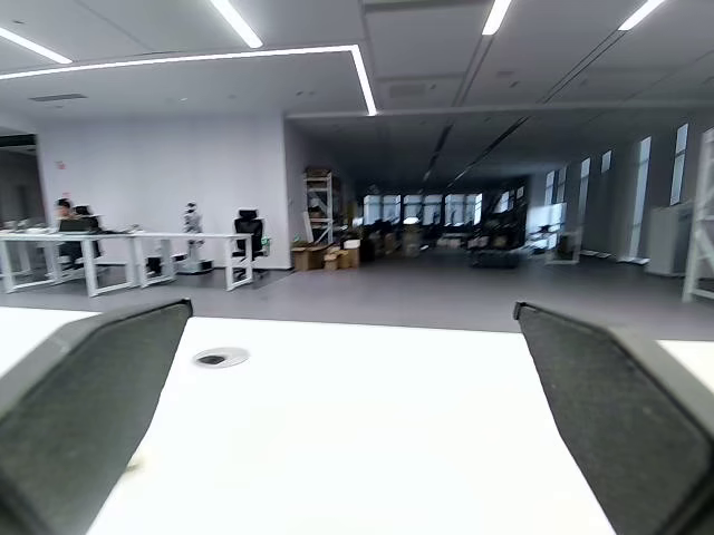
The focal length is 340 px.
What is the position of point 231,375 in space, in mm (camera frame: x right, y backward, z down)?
(-124, -336, 86)

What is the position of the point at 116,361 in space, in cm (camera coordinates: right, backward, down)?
(-4.5, -6.4, 1.4)

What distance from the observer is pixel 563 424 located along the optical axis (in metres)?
0.077

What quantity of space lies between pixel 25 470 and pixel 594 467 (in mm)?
95

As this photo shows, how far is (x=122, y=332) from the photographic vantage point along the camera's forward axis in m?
0.066

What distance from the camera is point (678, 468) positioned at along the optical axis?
0.047 meters

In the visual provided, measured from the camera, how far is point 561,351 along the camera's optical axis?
0.077 meters

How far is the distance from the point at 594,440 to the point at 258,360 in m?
0.340

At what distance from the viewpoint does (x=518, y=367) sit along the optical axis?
33.3 cm

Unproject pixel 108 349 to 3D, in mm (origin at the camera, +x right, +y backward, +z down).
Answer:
(-45, -62, 11)

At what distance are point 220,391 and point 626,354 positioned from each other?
12.26 inches

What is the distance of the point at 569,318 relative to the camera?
74 millimetres

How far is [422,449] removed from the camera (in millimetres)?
228

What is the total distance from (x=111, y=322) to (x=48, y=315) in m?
0.647

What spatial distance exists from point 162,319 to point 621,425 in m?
0.098

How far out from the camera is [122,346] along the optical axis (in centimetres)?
6.6

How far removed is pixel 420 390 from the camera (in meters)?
0.300
